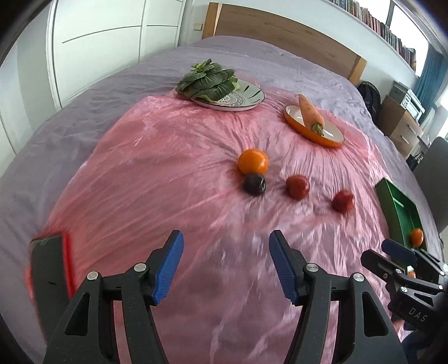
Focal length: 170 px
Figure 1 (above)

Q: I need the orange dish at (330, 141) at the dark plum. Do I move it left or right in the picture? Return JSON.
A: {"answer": "left"}
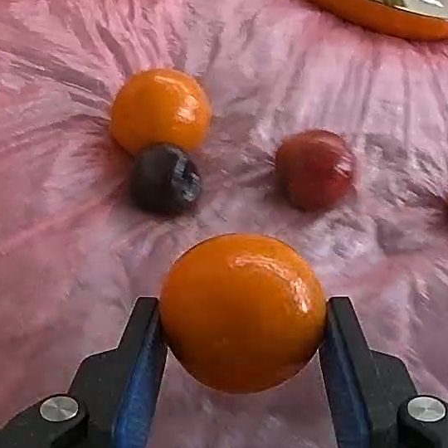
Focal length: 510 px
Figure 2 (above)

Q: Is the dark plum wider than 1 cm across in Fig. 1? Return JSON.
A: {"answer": true}
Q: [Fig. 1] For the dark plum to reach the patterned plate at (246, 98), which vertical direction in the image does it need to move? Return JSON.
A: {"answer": "up"}
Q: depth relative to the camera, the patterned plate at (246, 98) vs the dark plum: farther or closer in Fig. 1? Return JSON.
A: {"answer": "farther"}
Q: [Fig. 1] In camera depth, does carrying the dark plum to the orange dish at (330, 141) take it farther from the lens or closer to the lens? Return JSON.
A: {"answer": "farther"}
